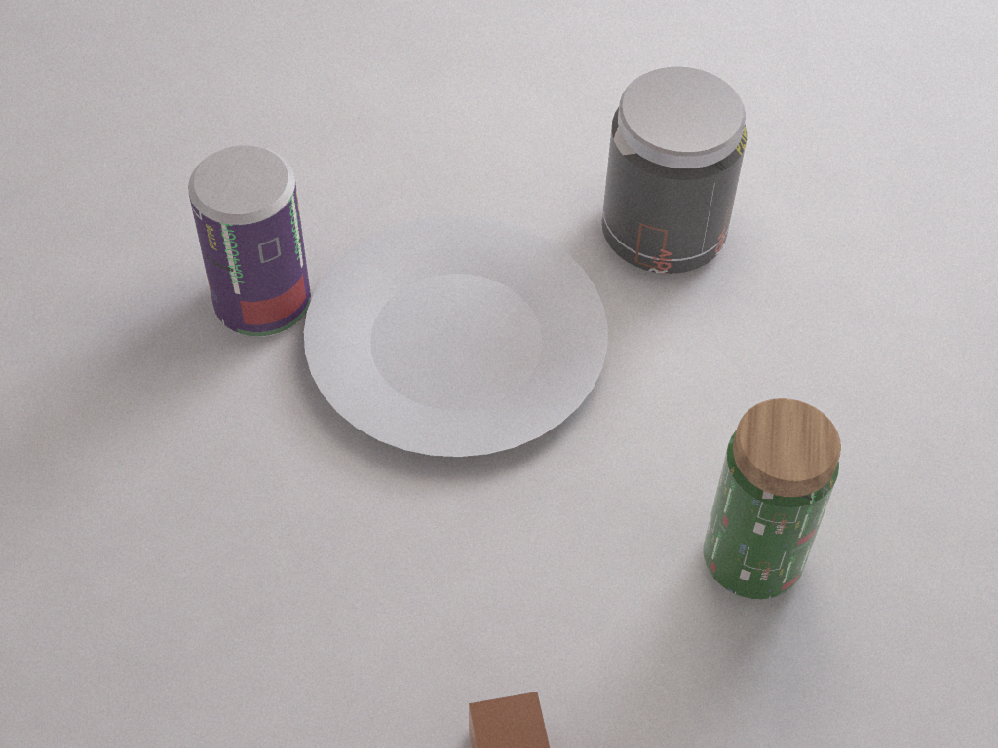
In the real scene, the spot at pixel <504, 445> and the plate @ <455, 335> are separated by 102 mm, point to point.
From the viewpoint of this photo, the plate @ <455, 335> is 1026 mm away.
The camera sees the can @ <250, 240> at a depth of 944 mm.
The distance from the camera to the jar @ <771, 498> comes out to 826 mm.
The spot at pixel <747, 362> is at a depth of 1022 mm.
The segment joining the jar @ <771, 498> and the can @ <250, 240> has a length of 355 mm.
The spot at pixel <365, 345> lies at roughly 1019 mm from the camera.
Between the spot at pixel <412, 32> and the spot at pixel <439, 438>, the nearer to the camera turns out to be the spot at pixel <439, 438>.
